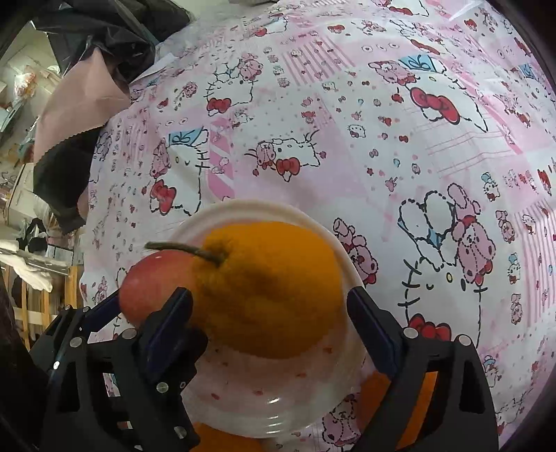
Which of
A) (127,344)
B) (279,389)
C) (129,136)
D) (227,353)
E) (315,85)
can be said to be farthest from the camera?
(129,136)

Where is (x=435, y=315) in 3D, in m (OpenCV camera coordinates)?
(0.123, 0.062, 0.114)

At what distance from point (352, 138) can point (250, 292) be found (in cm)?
16.2

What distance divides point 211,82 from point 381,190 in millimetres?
309

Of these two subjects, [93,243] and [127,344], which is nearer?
[127,344]

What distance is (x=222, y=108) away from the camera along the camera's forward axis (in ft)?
0.84

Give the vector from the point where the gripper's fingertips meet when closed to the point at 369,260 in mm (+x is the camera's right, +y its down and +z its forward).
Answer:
(71, -15, 12)

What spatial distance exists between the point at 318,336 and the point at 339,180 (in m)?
0.12

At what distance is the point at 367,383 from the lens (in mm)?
116

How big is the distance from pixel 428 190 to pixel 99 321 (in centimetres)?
28.8

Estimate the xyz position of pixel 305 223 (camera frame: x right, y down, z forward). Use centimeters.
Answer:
(2.6, -0.5, 15.2)

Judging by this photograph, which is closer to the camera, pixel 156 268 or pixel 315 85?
pixel 156 268

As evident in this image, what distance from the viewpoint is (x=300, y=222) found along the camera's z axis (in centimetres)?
15.5

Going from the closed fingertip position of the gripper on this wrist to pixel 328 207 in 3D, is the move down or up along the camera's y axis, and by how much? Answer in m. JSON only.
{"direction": "up", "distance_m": 0.055}

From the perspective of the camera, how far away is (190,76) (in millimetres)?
308

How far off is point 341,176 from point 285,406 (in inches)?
7.61

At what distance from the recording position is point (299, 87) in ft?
0.72

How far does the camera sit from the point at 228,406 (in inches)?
5.36

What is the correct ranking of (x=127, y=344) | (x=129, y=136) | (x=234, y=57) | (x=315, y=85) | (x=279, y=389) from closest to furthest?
(x=127, y=344) → (x=279, y=389) → (x=315, y=85) → (x=234, y=57) → (x=129, y=136)

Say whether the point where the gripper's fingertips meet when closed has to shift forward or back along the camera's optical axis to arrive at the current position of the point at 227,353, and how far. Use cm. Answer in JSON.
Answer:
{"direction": "forward", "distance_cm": 3.6}

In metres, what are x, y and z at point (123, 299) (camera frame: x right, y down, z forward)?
(-0.106, 0.050, 0.125)

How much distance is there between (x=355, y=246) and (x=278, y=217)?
2.45 inches

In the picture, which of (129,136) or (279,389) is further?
(129,136)

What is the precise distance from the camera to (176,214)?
0.22 metres

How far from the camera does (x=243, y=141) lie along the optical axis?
0.719 ft

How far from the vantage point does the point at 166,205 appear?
0.765 ft

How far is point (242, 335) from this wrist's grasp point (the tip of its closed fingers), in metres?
0.03
